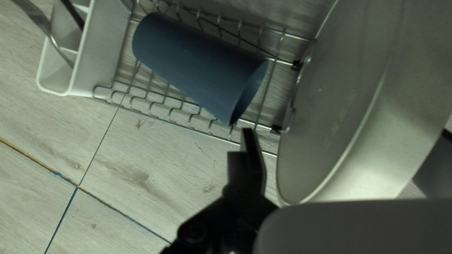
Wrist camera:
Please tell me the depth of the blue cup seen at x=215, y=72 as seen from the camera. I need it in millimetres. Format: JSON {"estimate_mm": 295}
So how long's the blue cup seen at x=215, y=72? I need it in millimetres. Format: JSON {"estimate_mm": 162}
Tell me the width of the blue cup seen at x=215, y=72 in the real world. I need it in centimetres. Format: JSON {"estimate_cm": 7.0}
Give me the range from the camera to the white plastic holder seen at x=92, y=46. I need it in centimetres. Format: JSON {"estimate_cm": 32.7}
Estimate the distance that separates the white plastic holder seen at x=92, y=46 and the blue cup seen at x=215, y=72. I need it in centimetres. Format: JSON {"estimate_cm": 15.3}
